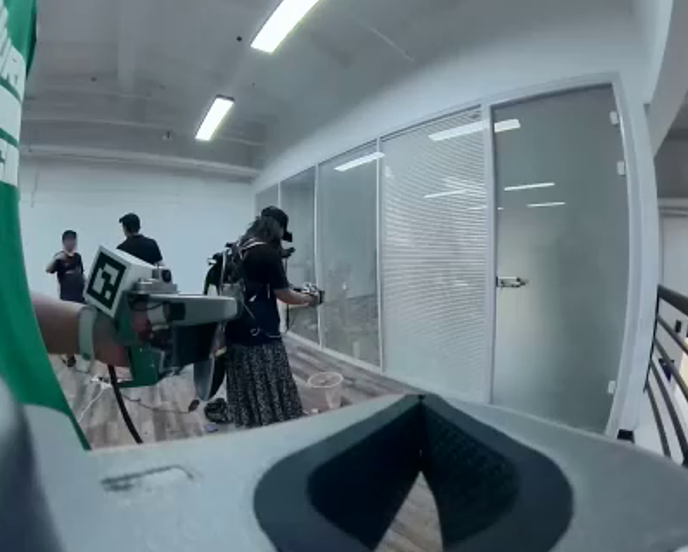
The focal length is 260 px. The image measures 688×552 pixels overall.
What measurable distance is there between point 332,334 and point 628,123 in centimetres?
313.7

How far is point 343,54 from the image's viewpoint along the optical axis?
95.75 inches

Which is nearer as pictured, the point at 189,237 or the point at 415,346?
the point at 415,346

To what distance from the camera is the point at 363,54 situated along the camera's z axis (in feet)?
7.68

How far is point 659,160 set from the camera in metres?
0.73

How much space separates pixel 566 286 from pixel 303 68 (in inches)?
140.25

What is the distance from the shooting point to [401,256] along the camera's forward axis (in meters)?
2.11

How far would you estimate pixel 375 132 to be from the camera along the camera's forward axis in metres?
2.24

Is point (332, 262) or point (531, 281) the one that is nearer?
point (531, 281)

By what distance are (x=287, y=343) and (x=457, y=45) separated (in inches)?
145.77

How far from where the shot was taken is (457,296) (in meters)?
1.73

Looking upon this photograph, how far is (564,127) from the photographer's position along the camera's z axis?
3.414 ft

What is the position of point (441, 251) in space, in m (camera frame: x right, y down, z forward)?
(0.703, -0.177, 1.804)

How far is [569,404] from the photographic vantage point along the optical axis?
3.774ft

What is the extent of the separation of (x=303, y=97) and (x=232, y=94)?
3.419 feet

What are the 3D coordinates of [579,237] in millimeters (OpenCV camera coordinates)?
(1302, -211, 1063)

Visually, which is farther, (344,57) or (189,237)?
(189,237)

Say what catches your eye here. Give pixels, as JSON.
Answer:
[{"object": "frosted glass door", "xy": [555, 253]}]
